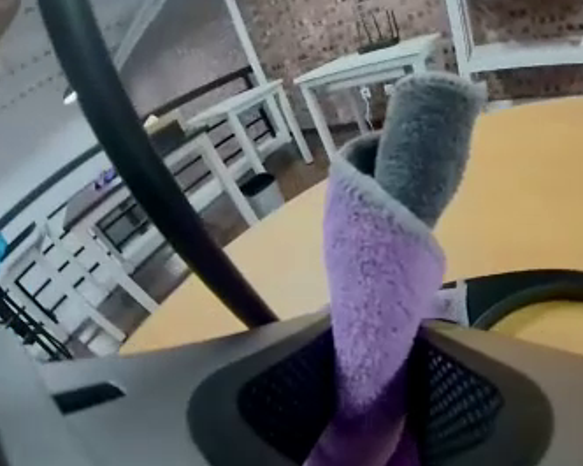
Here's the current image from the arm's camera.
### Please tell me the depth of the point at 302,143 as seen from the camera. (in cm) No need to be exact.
~224 cm.

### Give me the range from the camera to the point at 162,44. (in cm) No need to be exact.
~363 cm.

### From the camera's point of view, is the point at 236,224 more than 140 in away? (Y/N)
N.

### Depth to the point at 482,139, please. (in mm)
~247 mm.

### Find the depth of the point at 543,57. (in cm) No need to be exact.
~66 cm.

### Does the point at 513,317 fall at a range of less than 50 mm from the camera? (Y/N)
N.

